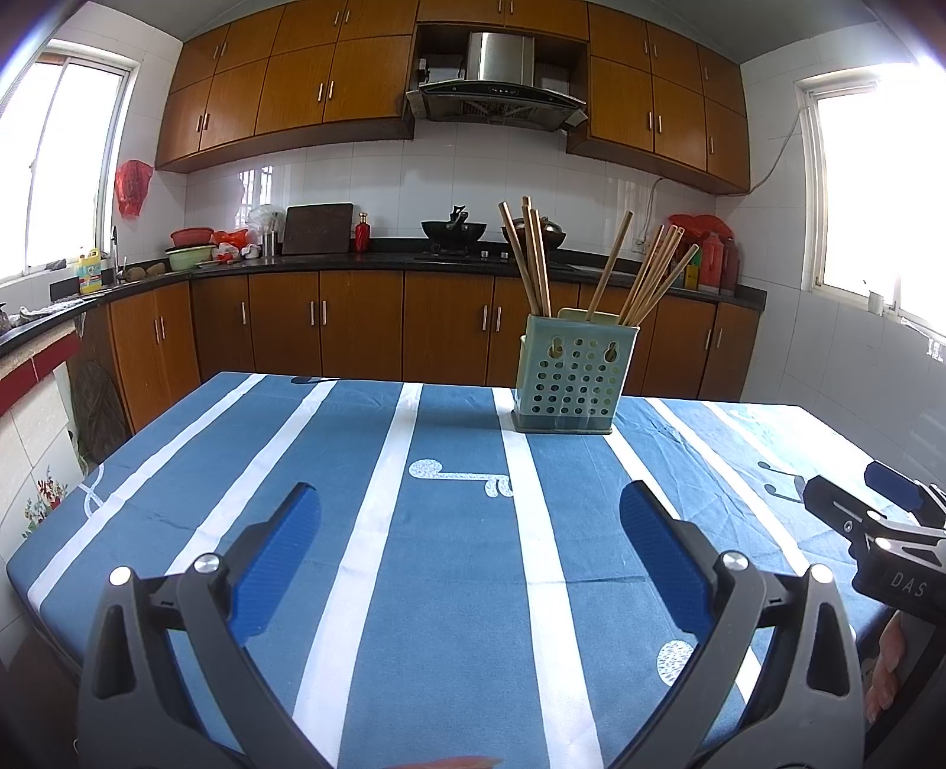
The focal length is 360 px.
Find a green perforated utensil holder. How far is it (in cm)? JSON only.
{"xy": [573, 361], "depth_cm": 39.7}
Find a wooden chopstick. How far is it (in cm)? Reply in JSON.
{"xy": [510, 230], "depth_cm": 32.8}
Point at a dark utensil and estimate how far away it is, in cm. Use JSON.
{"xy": [553, 236], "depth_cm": 159.2}
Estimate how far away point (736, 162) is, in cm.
140.3
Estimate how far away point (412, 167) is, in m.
1.748
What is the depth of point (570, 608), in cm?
20.2
